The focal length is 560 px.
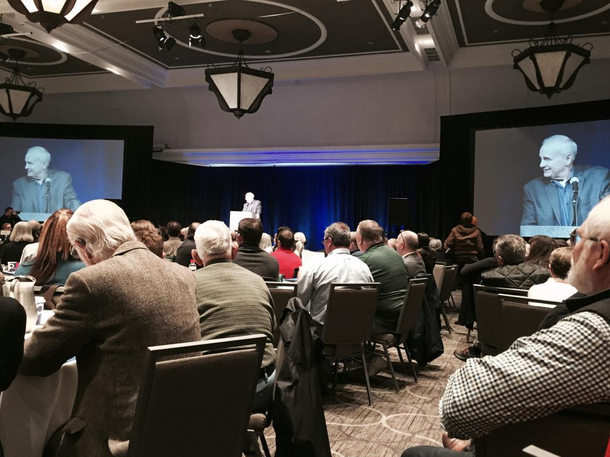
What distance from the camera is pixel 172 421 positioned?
64.3 inches

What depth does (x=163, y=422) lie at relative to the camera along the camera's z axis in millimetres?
1612

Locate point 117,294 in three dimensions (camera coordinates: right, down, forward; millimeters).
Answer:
(-580, 203, 1728)

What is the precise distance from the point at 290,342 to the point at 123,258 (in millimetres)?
798

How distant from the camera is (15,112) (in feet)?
29.8

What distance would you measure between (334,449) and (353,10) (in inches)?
247

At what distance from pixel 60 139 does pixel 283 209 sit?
4979mm

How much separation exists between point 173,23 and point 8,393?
20.5 ft

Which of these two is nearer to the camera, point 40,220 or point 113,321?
point 113,321

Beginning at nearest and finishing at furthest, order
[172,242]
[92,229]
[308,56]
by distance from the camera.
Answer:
1. [92,229]
2. [172,242]
3. [308,56]

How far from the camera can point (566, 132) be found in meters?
8.55

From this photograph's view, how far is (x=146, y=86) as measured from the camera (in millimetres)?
11280

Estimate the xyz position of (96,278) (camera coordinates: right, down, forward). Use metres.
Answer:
(-0.64, 0.15, 1.71)

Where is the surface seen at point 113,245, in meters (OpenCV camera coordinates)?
(-0.70, 0.06, 2.04)

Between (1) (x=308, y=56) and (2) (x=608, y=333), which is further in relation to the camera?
(1) (x=308, y=56)

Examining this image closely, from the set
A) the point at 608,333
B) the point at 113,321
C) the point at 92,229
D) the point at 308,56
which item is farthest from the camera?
the point at 308,56

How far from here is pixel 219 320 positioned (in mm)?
2442

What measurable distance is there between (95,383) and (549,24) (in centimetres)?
841

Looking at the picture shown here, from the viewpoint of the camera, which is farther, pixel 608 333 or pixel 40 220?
pixel 40 220

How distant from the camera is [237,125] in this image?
1163cm

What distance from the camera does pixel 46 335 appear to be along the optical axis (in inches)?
66.5

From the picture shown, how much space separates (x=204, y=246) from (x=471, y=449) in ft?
4.78

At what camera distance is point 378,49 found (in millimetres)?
9496
